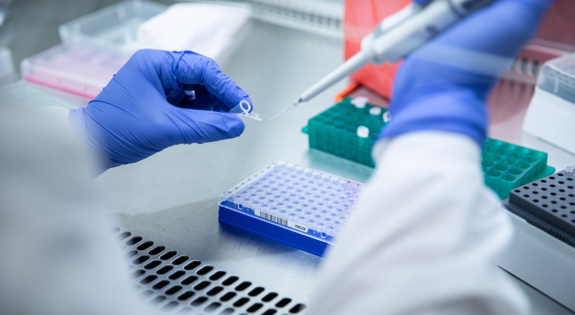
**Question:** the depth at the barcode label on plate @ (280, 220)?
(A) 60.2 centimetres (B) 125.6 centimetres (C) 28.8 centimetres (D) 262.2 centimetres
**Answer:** A

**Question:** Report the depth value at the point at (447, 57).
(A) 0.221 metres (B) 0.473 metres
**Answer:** B

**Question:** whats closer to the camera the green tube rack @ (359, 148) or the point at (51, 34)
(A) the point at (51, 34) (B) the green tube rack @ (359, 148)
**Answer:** B

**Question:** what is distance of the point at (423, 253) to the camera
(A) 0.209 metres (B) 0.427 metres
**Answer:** B

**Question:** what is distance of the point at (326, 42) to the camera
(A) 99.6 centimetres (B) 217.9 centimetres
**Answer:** A

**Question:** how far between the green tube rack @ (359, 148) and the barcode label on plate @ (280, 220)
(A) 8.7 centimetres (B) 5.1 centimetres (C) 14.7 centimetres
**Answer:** C

